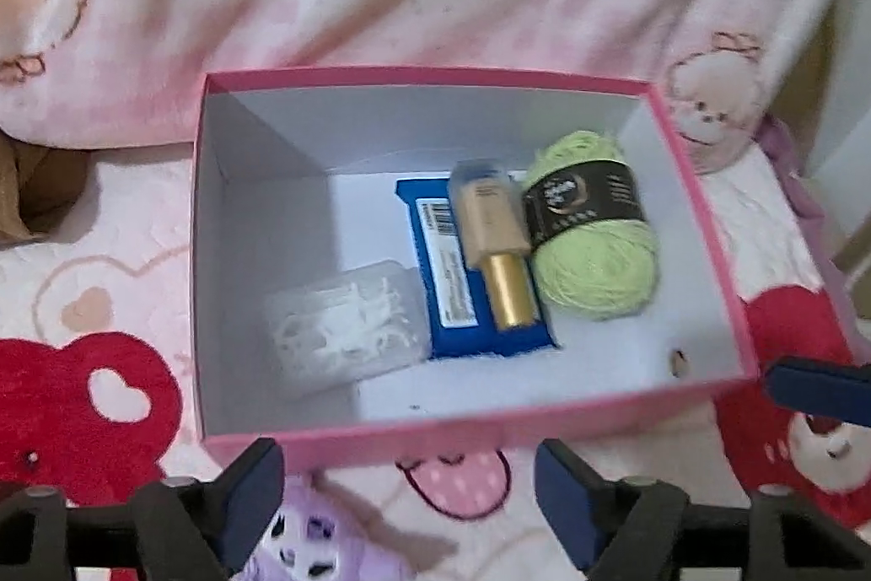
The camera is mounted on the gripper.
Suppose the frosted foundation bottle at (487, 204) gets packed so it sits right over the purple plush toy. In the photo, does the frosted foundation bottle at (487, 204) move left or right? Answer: left
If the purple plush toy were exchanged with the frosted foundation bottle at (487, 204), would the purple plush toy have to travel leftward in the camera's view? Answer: no
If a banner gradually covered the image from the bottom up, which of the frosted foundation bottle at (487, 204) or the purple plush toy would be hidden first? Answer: the purple plush toy
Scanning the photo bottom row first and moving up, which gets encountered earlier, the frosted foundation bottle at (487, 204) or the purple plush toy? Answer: the purple plush toy
